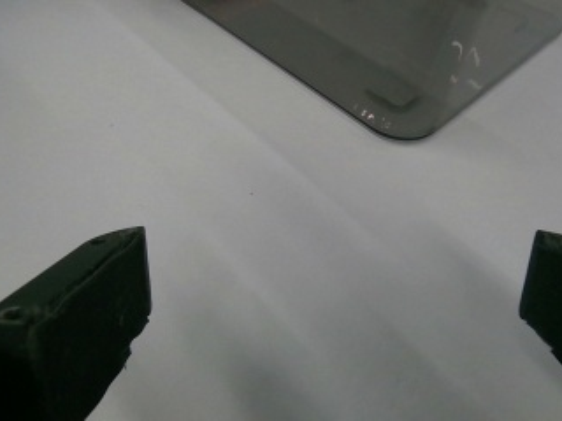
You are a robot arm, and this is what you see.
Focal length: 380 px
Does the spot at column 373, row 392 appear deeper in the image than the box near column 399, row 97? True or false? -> false
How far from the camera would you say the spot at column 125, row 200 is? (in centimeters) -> 15.8 centimeters
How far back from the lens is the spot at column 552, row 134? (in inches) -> 6.8 inches
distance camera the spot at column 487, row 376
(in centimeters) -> 11.6 centimeters
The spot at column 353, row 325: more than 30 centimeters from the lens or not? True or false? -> false
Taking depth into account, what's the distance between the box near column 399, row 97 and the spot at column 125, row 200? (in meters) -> 0.136 meters
